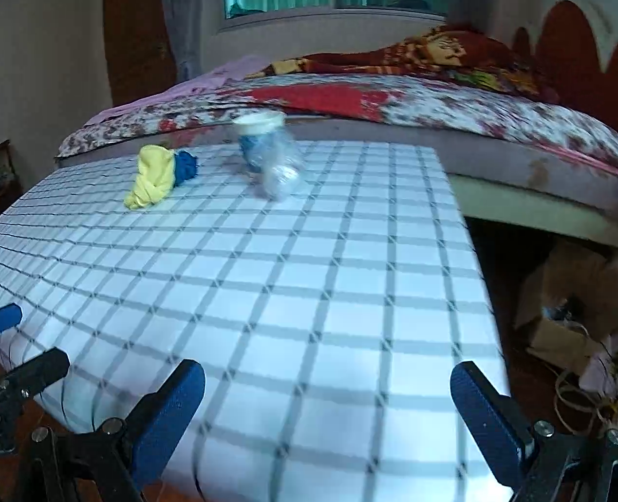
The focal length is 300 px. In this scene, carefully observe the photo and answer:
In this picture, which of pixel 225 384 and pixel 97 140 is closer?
pixel 225 384

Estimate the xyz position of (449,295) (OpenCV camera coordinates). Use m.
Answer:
(0.103, 0.032, 0.202)

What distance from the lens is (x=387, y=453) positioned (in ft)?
0.391

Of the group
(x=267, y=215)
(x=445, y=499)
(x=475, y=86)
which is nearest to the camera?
(x=445, y=499)

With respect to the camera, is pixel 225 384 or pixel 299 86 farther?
pixel 299 86

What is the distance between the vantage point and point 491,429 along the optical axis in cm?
6.4

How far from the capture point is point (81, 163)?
757mm

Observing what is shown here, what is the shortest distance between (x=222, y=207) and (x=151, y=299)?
15.5cm

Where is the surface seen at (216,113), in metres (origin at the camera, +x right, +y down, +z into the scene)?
(-0.217, -0.322, 0.624)

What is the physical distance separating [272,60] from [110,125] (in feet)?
4.745

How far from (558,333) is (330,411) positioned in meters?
0.693

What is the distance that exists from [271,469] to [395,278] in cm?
16.0

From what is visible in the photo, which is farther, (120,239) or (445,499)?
(120,239)

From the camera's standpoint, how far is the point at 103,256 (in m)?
0.296

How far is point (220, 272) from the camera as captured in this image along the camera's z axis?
0.249m

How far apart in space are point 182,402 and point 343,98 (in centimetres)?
61.6

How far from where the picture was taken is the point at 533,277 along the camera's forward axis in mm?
699

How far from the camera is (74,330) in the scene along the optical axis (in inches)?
8.05

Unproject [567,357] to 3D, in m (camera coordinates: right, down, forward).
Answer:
(0.636, 0.248, 0.497)

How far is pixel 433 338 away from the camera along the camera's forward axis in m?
0.174

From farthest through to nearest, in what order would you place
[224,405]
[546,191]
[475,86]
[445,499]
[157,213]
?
[475,86], [546,191], [157,213], [224,405], [445,499]

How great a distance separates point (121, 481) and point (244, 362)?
134mm

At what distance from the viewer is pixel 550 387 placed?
0.493 m
